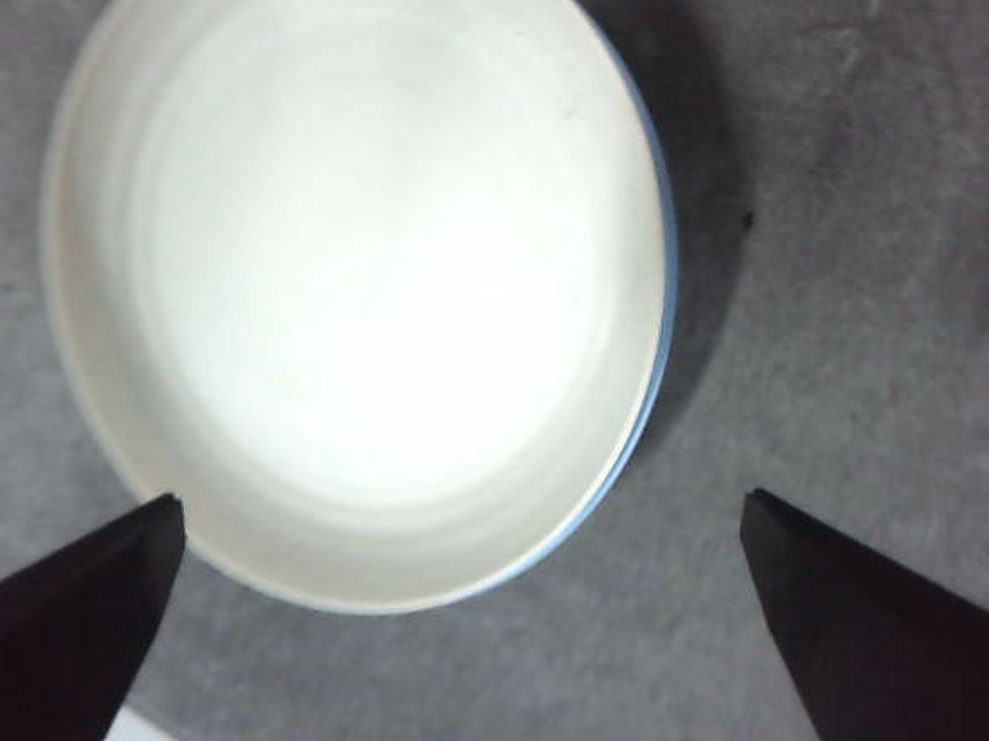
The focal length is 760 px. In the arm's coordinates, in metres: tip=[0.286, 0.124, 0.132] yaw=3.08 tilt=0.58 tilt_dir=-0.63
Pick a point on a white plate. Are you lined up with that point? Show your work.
White plate: pixel (360, 243)
Going straight down, the gripper lands at: (620, 430)
Error right in the image ≈ -0.090 m
Error up in the image ≈ 0.049 m
Image right, in the arm's axes = (cos(yaw), sin(yaw)) = (cos(3.08), sin(3.08)) = (-0.998, 0.062)
Image up, in the arm's axes = (-sin(yaw), cos(yaw)) = (-0.062, -0.998)
Move = error right * image right + error up * image up = -0.090 * (-0.998, 0.062) + 0.049 * (-0.062, -0.998) = (0.087, -0.054) m
New position = tip + move = (0.286, 0.124) + (0.087, -0.054) = (0.373, 0.070) m
Length of the move = sqrt(0.087^2 + (-0.054)^2) = 0.102 m
Lined up (within 0.02 m)? 0.102 >= 0.02, so no
